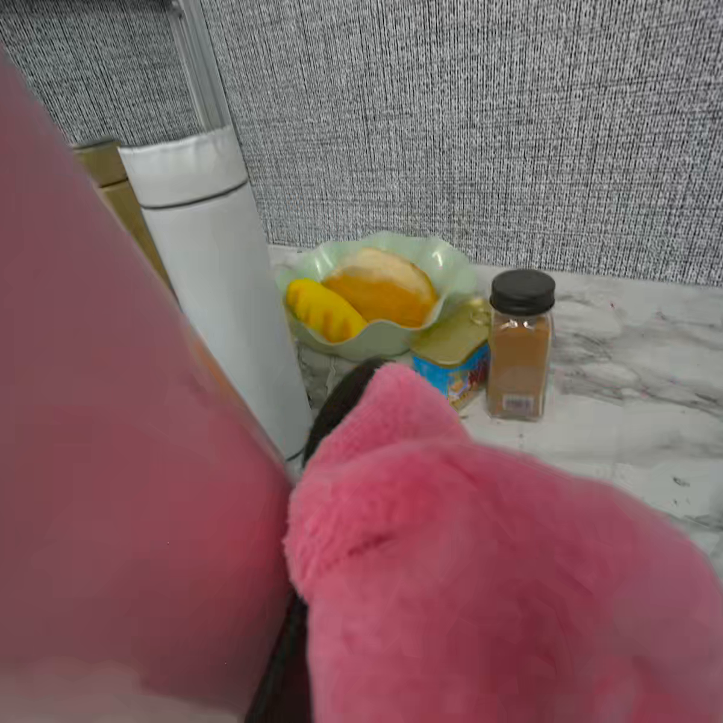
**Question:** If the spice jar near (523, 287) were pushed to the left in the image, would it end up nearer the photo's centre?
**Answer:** yes

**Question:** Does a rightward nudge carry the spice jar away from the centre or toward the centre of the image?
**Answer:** away from the centre

